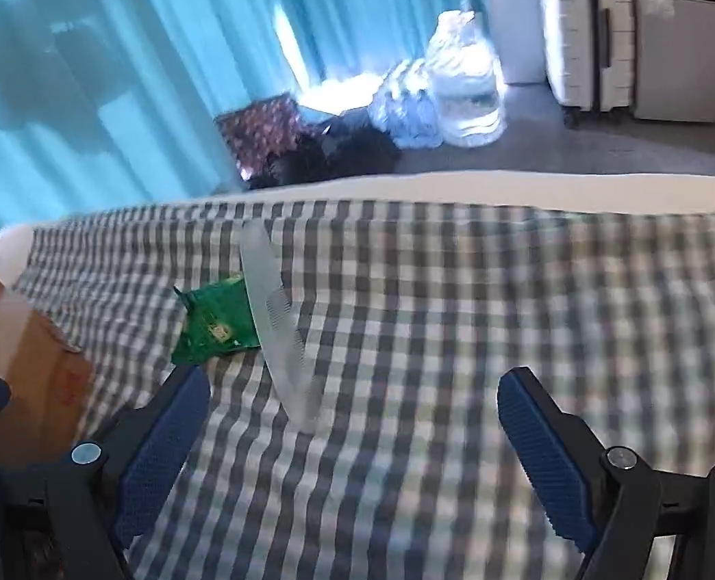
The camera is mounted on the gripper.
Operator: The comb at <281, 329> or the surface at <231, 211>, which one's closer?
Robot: the comb at <281, 329>
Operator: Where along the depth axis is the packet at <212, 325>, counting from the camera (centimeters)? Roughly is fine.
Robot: 29 cm
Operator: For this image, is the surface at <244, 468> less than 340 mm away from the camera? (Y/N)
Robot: Y
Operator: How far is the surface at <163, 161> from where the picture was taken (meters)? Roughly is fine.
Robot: 1.08 m
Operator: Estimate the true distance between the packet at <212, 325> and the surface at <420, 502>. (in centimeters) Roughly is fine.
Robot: 18 cm
